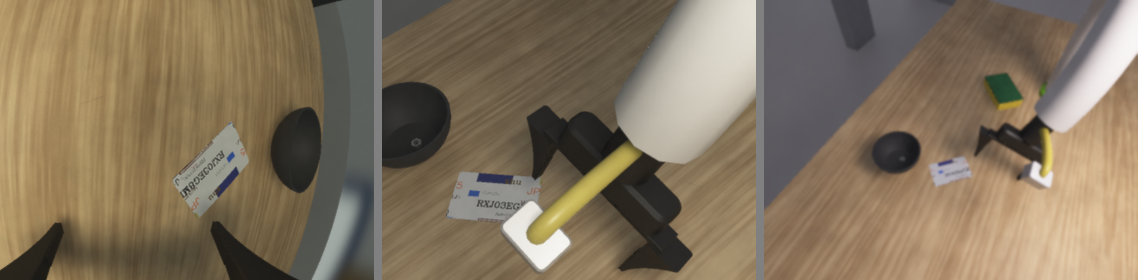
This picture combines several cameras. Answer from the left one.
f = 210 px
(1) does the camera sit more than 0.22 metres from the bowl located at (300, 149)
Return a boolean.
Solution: True
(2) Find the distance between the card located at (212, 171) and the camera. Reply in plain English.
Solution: The distance from the camera to the card located at (212, 171) comes out to 0.201 metres.
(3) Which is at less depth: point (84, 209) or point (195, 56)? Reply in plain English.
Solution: Between point (84, 209) and point (195, 56), the one closer to the camera is point (84, 209).
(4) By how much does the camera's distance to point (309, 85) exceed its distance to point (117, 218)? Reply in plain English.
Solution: Along the optical axis, point (309, 85) is offset behind point (117, 218) by 0.169 metres.
